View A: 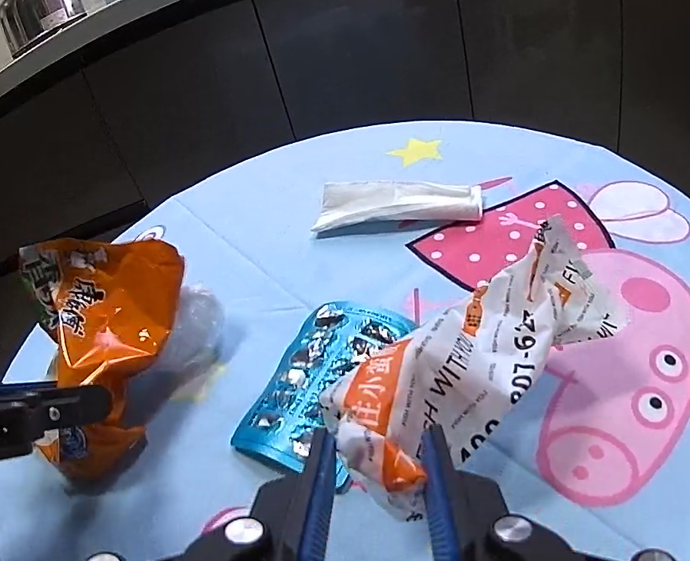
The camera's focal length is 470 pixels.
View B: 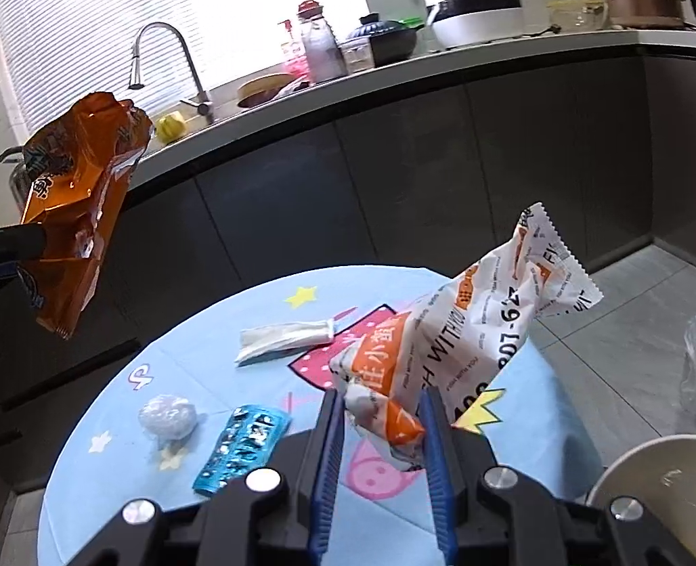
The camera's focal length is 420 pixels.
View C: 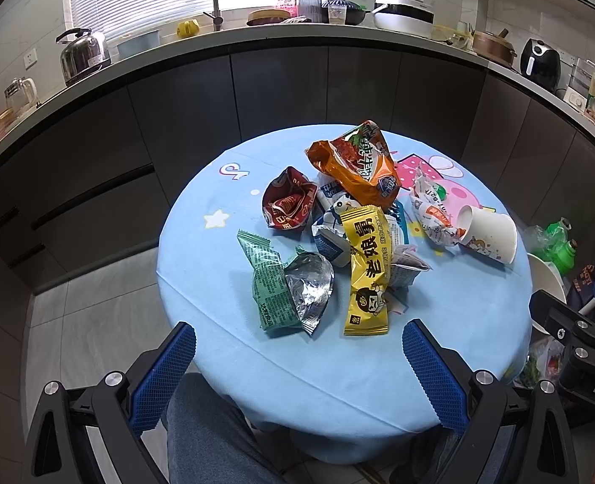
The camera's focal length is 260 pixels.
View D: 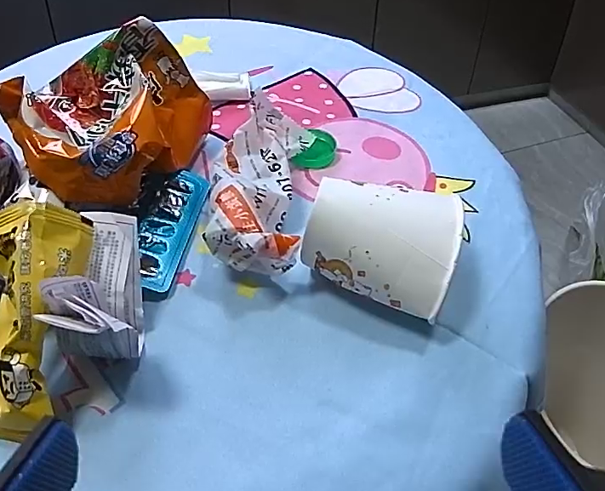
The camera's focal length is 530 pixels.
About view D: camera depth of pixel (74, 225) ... 9.8 inches
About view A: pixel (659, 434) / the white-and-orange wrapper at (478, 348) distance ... 3.9 inches
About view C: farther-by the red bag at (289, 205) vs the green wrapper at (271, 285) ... 4.1 inches
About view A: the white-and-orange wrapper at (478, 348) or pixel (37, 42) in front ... The white-and-orange wrapper at (478, 348)
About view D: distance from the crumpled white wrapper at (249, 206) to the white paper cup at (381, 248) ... 3.0 inches
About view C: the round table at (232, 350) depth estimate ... 8.7 inches
